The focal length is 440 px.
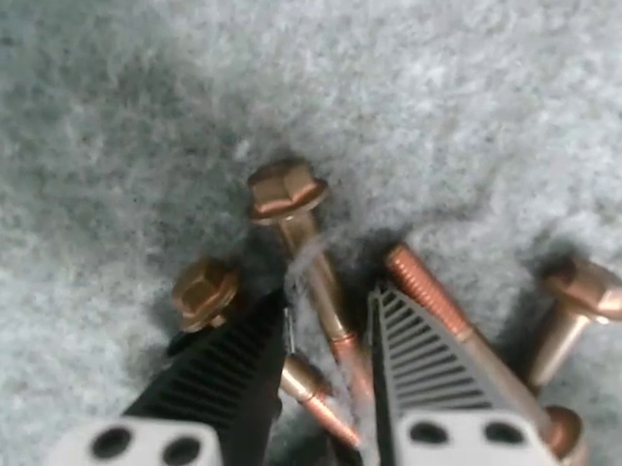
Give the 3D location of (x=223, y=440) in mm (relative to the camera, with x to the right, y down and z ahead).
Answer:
(-16, 37, 78)

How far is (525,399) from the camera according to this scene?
11.8 cm

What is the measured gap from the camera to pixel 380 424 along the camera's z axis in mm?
92

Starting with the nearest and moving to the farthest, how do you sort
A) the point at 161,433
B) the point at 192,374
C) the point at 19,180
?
1. the point at 161,433
2. the point at 192,374
3. the point at 19,180

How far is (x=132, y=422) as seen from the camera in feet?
0.252

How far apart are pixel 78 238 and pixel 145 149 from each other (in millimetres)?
32

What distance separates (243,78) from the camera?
0.348 feet

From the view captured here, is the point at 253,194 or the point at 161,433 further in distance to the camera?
the point at 253,194

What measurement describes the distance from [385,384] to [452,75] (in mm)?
72

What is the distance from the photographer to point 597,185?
11.2 cm

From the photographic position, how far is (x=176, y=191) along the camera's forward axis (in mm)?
116

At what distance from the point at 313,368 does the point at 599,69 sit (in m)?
0.104

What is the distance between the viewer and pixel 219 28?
0.336ft

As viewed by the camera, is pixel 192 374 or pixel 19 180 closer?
pixel 192 374

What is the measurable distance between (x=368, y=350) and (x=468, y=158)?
0.058 m

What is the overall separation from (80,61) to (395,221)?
87 millimetres

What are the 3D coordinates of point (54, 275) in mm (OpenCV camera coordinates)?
(-72, 12, 124)

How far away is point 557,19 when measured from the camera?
0.099 metres

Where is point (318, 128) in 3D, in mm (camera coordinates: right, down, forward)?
(2, -26, 110)

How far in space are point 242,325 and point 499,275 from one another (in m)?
0.071

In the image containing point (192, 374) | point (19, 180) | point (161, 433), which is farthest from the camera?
point (19, 180)

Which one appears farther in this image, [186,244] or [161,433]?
[186,244]

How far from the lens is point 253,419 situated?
0.095 metres
